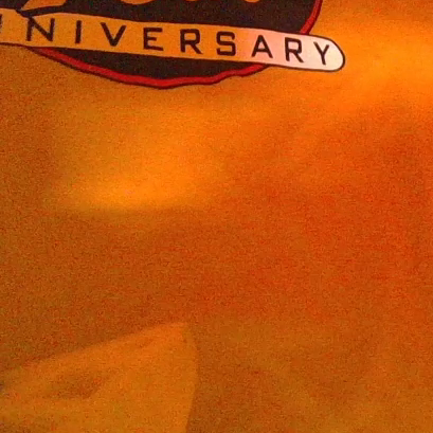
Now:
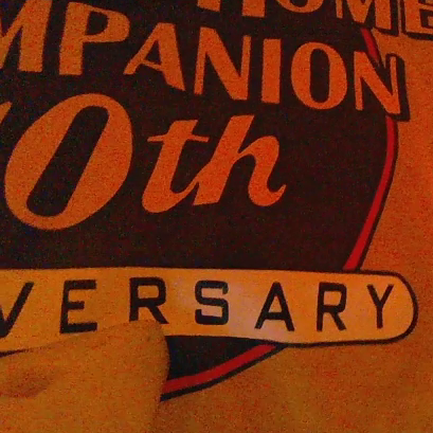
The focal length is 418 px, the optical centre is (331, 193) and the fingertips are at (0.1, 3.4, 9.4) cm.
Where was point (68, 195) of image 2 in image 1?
out of view
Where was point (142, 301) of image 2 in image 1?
[187, 41]
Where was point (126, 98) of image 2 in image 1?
out of view
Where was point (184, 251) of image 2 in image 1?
[207, 18]
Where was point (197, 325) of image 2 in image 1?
[218, 55]
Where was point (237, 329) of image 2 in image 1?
[241, 56]
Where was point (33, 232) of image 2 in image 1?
[122, 3]
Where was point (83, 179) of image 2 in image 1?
out of view
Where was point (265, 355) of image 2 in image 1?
[258, 68]
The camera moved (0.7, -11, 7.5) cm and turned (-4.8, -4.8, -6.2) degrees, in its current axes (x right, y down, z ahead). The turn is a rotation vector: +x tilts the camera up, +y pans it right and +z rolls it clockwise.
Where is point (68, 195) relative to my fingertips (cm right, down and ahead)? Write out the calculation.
Same point in image 1: out of view, so can't triangulate
Estimated depth ≈ 9.9 cm
Right of the camera = (x - centre x) * depth / focal length = (68 - 331) * 9.9 / 418 = -6.2 cm
Down from the camera = (y - centre y) * depth / focal length = (195 - 193) * 9.9 / 418 = 0.0 cm
Offset = (right, down, depth) - fingertips = (-6.2, 0.0, 9.9) - (0.1, 3.4, 9.4) = (-6.3, -3.4, 0.5) cm
Would the fingertips close on that exact spot? no
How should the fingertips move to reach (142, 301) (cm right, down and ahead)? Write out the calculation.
Same point in image 1: (187, 41)
Lens distortion: small
Without the rotation = (187, 41) rotated by (4.8, 4.8, 6.2) degrees = (240, -9)
Disparity in y = -9 - 301 = -310 px
Pixels from centre = -9 - 193 = -202 px
Depth = (focal length * move down - pixels from centre * move ahead) / disparity = (418 * (-11) - (-202) * 7.5) / (-310) = (-4598 - (-1515)) / (-310) = -3083 / (-310) = 9.9 cm
Right of the camera = (x - centre x) * depth / focal length = (142 - 331) * 9.9 / 418 = -4.5 cm
Down from the camera = (y - centre y) * depth / focal length = (301 - 193) * 9.9 / 418 = 2.6 cm
Offset = (right, down, depth) - fingertips = (-4.5, 2.6, 9.9) - (0.1, 3.4, 9.4) = (-4.6, -0.8, 0.5) cm
Would the fingertips close on that exact spot? maybe
